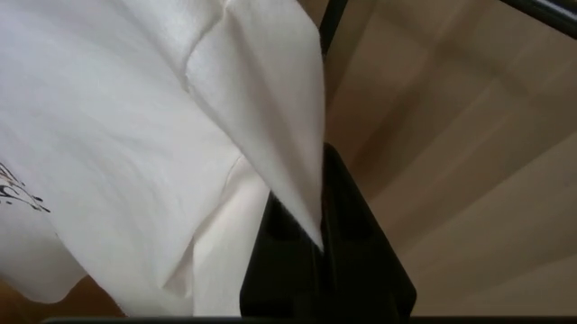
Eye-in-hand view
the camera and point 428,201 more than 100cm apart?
nope
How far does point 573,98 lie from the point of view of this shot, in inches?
approximately 16.1in
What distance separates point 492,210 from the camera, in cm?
approximately 57.9cm
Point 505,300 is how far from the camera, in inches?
approximately 27.1in
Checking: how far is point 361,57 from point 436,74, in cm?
approximately 14.4cm
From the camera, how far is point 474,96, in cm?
approximately 48.9cm
